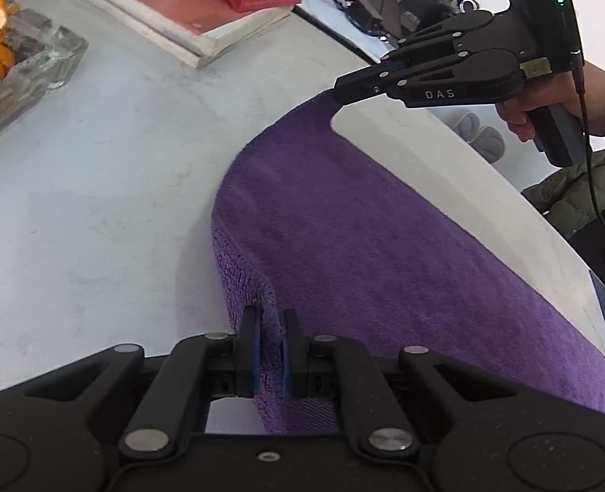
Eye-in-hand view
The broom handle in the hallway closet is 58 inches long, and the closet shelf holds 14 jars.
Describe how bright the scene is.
Bright and evenly lit.

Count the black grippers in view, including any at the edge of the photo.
There are two black grippers.

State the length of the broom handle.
The broom handle is 58 inches long.

How far is the towel near x=371, y=241 from me, looking through this camera (mm)? Format: JSON
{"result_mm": 312}

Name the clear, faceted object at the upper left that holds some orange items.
It is a clear glass dish or bowl.

